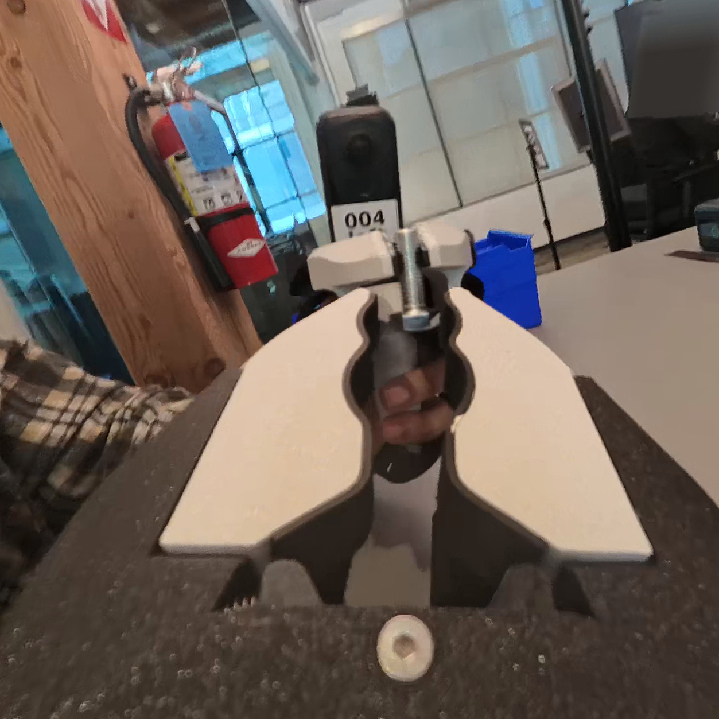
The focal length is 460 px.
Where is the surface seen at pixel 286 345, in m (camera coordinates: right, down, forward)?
(-0.015, -0.004, 0.104)

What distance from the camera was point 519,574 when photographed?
0.06 metres

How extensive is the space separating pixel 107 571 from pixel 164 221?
2.629ft

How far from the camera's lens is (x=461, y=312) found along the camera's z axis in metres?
0.11

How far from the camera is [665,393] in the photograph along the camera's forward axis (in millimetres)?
297

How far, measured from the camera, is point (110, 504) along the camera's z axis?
0.242ft

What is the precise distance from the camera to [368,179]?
0.850 ft

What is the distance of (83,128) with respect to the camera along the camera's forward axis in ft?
2.40

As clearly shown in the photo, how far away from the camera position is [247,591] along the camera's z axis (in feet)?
0.22

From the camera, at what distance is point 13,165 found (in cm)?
409.8

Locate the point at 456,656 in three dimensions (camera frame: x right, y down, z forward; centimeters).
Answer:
(1.1, 3.1, 5.0)

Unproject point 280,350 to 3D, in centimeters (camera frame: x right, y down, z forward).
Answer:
(-1.6, -0.3, 10.2)

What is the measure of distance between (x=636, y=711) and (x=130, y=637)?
0.179 ft

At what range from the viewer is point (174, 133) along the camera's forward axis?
747 mm
